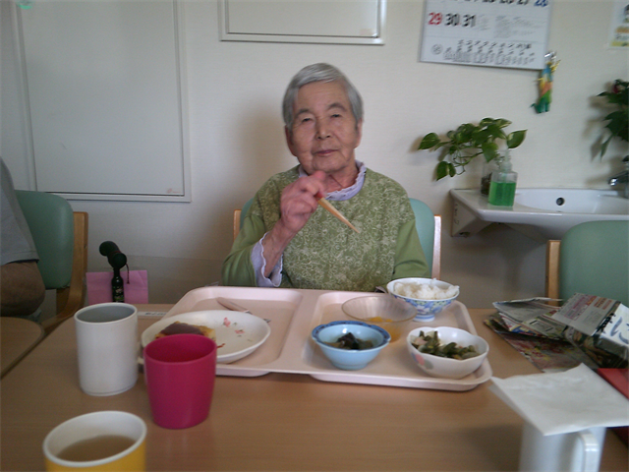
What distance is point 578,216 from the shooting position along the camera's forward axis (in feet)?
5.51

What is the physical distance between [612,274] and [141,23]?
2.13 meters

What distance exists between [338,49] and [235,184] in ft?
2.67

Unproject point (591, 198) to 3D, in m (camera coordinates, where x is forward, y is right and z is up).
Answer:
(2.15, 1.36, 0.19)

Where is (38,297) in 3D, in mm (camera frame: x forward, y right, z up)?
(1345, -846, -188)

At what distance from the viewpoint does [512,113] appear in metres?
2.11

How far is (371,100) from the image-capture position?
2109 mm

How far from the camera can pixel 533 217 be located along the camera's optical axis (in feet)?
5.68

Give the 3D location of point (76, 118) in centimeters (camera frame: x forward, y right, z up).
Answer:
(215, -117, 58)

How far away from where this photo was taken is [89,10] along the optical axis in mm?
2041

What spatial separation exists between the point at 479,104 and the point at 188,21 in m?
1.43

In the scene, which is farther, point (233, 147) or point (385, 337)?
point (233, 147)

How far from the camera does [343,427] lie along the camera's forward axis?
62 centimetres

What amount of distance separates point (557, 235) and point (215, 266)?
1619mm

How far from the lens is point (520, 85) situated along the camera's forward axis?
209cm

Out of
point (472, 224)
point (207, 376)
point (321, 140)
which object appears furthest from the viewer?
point (472, 224)

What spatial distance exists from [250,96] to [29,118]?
3.58ft

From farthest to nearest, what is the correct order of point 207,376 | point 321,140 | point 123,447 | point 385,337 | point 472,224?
point 472,224 → point 321,140 → point 385,337 → point 207,376 → point 123,447

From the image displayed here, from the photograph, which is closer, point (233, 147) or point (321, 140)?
point (321, 140)

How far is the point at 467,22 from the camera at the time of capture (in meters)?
2.01

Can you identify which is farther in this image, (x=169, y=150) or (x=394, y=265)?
(x=169, y=150)

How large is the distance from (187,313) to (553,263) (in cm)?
101

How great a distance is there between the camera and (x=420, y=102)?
6.91 ft
